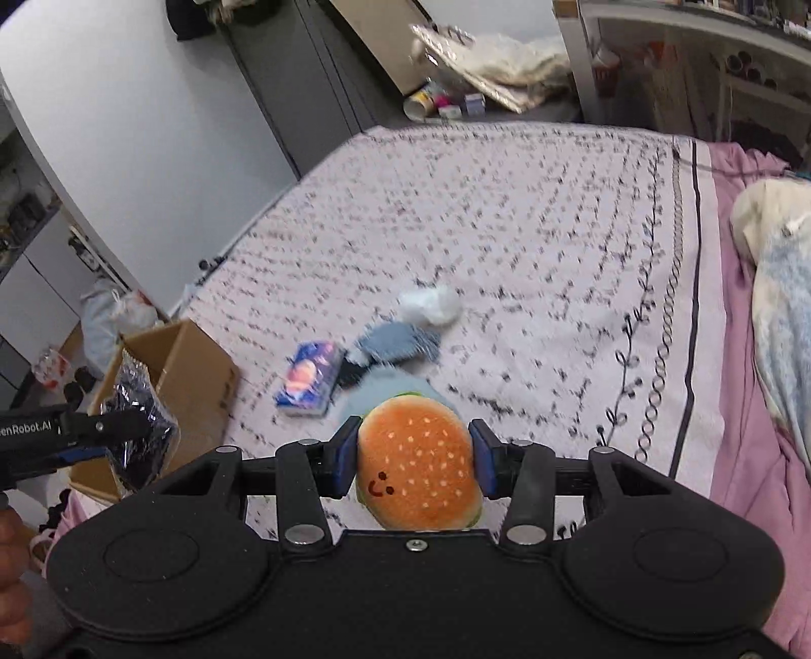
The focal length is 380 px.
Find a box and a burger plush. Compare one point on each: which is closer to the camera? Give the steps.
Box: pixel (192, 376), depth ≈ 33.2 cm
Burger plush: pixel (415, 447), depth ≈ 10.8 cm
Depths: 10.8 < 33.2
Closer: burger plush
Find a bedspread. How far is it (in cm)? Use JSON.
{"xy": [576, 241], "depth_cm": 35.5}
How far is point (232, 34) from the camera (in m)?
1.106
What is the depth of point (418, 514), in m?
0.101
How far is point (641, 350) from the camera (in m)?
0.263
